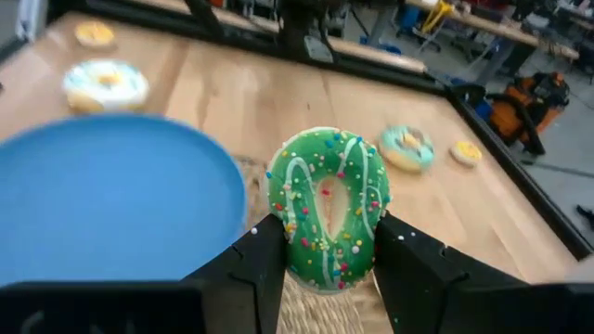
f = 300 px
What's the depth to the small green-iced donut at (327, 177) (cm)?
9.2 cm
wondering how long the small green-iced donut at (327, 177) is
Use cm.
4.8 cm
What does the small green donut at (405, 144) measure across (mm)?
77 mm
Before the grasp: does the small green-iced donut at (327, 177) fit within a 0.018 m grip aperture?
nope
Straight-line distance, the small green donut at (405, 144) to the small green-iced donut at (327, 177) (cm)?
35.9 cm
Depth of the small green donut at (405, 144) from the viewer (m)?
0.421 m
